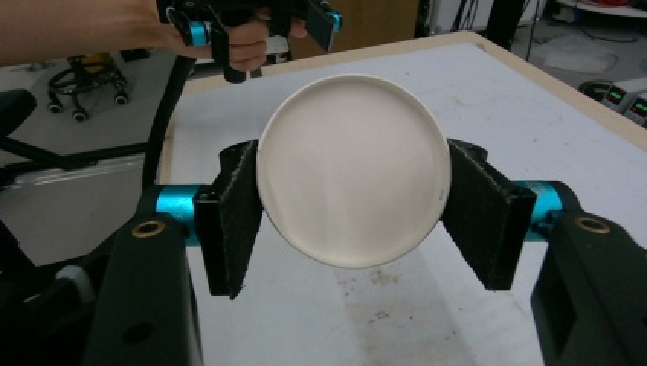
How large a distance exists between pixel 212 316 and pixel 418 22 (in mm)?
2139

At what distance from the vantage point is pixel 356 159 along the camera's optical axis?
9.8 centimetres

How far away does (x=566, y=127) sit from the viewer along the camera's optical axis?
0.394 metres

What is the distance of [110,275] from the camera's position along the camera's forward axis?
5.6 cm

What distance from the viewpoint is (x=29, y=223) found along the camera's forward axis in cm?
130.5

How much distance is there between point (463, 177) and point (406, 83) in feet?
1.426

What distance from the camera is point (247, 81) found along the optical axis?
53.0cm

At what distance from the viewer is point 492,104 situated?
439 mm

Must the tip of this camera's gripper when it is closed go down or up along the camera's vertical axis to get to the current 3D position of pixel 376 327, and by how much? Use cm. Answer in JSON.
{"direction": "down", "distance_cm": 9.8}

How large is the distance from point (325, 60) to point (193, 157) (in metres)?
0.314

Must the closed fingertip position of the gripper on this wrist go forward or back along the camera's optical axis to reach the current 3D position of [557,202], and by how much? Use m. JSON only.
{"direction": "back", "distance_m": 0.035}

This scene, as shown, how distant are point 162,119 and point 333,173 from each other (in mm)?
348

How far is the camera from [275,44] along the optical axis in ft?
6.620

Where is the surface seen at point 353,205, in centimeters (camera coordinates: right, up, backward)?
(0.9, -0.7, -9.9)

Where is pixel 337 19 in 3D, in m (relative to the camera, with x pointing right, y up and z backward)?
(0.012, 0.129, -0.260)

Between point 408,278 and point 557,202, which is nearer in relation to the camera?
point 557,202

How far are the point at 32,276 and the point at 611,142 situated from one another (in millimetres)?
826

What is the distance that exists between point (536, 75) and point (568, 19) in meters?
2.469

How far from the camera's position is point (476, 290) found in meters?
0.255

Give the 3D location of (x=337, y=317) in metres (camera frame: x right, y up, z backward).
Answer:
(0.011, -0.101, -0.246)

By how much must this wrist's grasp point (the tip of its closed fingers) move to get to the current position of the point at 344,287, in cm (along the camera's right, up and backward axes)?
(0.8, -7.7, -15.1)

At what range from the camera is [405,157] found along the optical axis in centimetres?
9.7

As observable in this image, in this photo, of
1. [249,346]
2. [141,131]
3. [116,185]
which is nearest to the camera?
[249,346]

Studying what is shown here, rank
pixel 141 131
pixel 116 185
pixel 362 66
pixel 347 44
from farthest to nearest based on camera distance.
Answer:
pixel 347 44
pixel 141 131
pixel 116 185
pixel 362 66

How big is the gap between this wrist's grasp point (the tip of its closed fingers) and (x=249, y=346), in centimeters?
17.7

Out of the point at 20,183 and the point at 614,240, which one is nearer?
the point at 614,240

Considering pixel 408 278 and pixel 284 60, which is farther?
pixel 284 60
